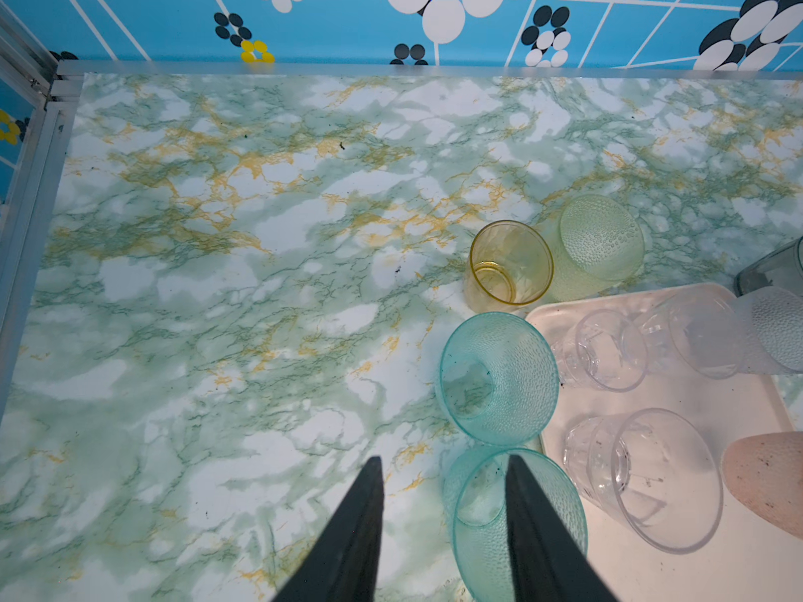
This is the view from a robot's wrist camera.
Along the direction of approach, how far does the tray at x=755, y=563 lie ahead of the tips?
~10.0 centimeters
Sideways, where's the tray compared to the fingertips?
28.4 centimeters right
